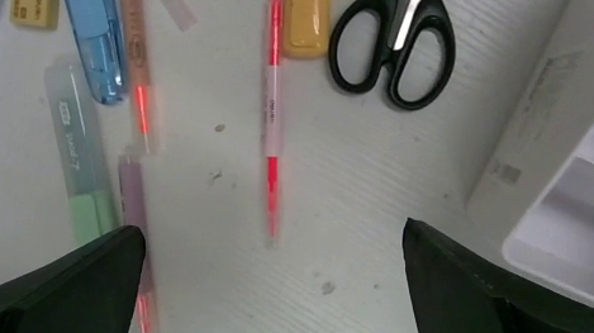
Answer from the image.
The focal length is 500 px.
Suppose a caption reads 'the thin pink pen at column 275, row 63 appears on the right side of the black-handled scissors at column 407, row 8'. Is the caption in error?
Yes.
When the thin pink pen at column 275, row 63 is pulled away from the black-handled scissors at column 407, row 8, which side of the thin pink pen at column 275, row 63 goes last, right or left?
Right.
